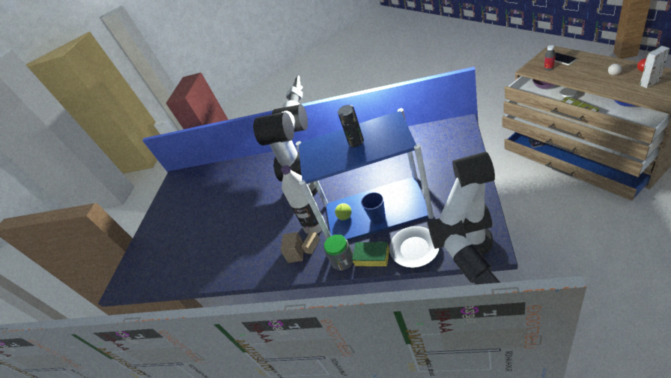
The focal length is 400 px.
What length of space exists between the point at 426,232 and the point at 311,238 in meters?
0.410

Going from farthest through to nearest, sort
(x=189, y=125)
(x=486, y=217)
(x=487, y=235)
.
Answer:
(x=189, y=125)
(x=487, y=235)
(x=486, y=217)

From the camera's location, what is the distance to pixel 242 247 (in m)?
1.609

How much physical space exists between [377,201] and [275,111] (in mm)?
566

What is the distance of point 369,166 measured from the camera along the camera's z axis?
5.651 feet

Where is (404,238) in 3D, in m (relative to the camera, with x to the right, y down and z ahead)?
(0.237, 0.170, 1.401)

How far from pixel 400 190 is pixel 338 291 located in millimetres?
883

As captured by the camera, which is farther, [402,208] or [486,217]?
[402,208]

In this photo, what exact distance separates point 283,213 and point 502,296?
3.683 feet

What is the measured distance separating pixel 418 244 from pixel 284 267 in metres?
0.486

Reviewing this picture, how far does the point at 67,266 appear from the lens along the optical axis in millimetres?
1958

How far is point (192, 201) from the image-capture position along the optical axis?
191.5 centimetres

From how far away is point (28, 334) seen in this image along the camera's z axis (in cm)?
94.4

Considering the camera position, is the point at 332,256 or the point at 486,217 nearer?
the point at 486,217

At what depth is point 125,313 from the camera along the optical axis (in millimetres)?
2275

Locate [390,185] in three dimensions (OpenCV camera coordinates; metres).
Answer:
(0.216, -0.013, 1.590)

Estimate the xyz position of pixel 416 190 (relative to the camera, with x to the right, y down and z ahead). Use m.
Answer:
(0.306, 0.004, 1.535)

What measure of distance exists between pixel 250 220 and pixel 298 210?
34.4cm

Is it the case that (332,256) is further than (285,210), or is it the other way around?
(285,210)

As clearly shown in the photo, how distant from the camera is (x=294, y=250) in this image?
1.429 meters

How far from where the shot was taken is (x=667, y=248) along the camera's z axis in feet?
6.094

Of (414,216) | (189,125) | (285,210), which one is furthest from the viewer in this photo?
(189,125)

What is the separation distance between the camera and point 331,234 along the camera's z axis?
4.931 ft
